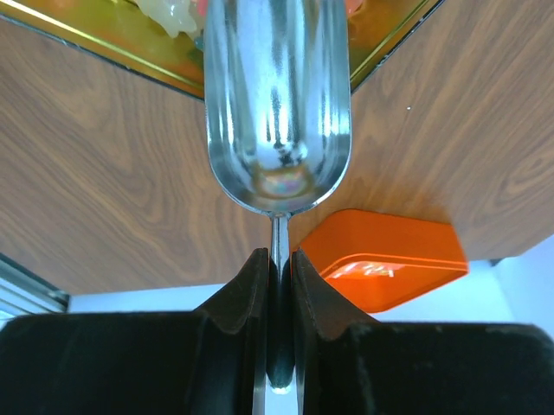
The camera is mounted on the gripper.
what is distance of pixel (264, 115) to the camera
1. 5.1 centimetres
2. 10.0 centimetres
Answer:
2
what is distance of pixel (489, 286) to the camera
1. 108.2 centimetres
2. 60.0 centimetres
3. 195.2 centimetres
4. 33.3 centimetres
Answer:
2
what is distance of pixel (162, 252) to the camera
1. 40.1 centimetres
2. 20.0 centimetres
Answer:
1
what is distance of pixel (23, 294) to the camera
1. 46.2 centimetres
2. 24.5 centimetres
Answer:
1
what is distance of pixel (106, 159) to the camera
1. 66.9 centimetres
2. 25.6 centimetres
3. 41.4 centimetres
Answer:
2
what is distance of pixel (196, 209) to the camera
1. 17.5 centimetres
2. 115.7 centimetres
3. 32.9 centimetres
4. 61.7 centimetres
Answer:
3
